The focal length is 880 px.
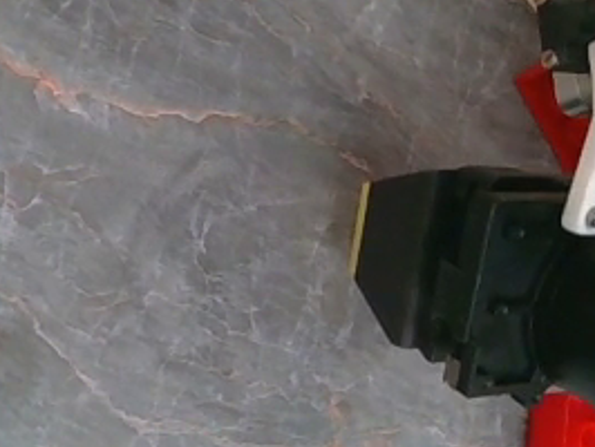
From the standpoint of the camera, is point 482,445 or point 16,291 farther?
point 482,445

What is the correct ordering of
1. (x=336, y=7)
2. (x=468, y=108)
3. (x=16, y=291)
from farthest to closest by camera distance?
(x=468, y=108) → (x=336, y=7) → (x=16, y=291)

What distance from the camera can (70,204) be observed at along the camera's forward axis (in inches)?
11.71

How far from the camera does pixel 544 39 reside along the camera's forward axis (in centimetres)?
26.3

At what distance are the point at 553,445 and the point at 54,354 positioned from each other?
0.20 m

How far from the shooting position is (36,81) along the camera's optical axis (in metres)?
0.29

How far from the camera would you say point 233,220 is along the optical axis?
0.32m

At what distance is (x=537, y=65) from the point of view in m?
0.38

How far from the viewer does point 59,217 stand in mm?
296

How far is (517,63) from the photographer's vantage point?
0.38 m

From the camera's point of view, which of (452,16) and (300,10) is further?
(452,16)

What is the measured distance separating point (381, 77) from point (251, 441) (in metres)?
0.15

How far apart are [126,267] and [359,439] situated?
0.11 m

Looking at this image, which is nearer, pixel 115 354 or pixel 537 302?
pixel 537 302

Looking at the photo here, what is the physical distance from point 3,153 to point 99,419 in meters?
0.10

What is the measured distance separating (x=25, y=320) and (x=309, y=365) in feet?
0.35

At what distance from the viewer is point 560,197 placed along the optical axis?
254 millimetres

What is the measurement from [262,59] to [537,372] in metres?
0.15

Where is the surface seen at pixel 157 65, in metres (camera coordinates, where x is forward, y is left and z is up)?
(0.313, 0.051, 0.057)

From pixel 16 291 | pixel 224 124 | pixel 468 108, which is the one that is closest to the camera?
pixel 16 291

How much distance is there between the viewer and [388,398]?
34.3cm

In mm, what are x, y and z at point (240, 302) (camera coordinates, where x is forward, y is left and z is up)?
(321, 21, -29)

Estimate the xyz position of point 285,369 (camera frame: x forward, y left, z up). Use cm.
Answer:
(32.7, 0.5, -5.4)
